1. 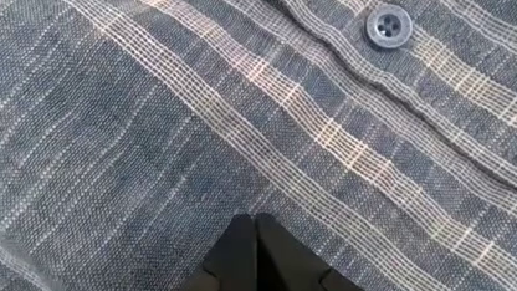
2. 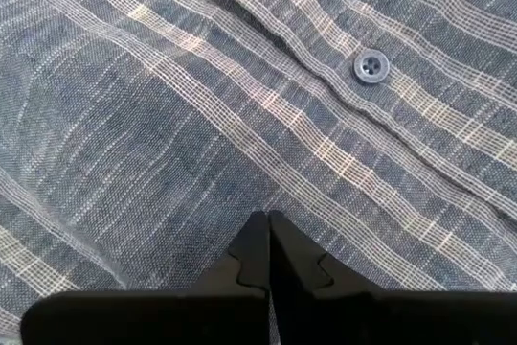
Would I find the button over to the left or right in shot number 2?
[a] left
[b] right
[b] right
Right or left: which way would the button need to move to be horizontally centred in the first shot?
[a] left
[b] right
[a] left
